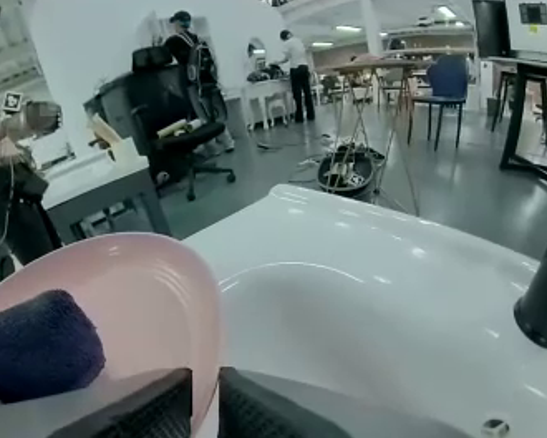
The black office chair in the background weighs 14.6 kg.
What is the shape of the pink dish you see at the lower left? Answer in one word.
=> Oval
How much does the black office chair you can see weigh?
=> The black office chair weighs 14.6 kg.
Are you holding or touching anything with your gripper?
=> The gripper's jaws appear to be at the rim of the pink dish.
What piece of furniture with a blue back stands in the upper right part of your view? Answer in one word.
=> Chair
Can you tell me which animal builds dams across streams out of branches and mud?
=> Beavers build dams across streams out of branches and mud.
Which of the spot at (421, 170) and the cloth at (24, 339) is at the greater distance from the camera? Format: JSON
=> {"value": "spot at (421, 170)"}
